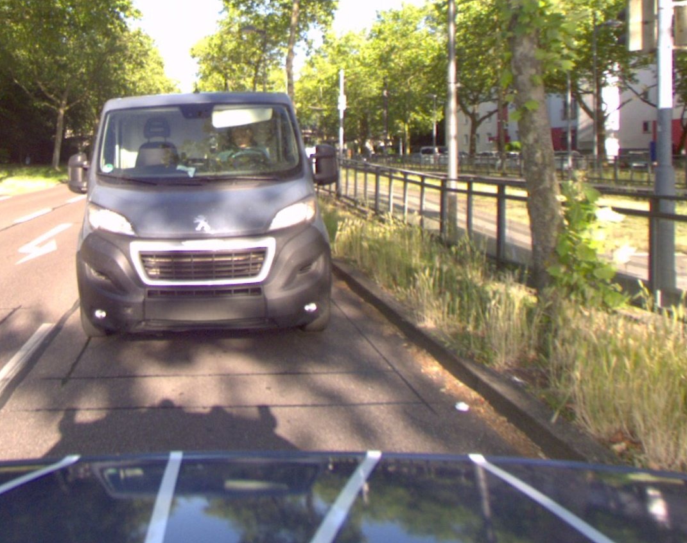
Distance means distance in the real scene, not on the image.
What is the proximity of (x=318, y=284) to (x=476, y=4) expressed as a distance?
26.8m

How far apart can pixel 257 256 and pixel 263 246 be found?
9cm

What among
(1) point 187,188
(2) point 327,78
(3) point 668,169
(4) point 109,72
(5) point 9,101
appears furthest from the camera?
(2) point 327,78

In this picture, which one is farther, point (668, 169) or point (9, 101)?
point (9, 101)

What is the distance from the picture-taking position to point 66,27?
24.0 m

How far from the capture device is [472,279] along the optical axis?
7.10 meters

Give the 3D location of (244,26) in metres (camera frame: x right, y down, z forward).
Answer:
(-4.46, -10.82, 24.82)

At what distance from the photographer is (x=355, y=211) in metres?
12.5

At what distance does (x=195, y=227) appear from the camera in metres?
4.19

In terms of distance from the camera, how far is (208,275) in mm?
4048

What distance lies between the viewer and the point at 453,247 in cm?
839

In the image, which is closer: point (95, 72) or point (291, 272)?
point (291, 272)

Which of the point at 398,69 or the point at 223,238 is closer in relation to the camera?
the point at 223,238

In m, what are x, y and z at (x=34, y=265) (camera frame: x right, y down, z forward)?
(-4.79, 0.03, 8.31)

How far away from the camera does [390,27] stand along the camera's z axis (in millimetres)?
40489

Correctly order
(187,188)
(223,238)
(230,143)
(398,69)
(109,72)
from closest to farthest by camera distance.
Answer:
(223,238) → (187,188) → (230,143) → (109,72) → (398,69)

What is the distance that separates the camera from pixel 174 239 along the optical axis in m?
4.11

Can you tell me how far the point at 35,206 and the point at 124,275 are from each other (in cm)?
1602

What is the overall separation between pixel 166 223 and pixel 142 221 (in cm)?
18

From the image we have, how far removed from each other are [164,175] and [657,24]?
198 inches

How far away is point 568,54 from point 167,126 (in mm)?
3170

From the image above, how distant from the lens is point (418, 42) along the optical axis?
4436 centimetres

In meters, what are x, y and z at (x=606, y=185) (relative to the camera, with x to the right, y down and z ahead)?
(8.34, -3.14, 23.02)
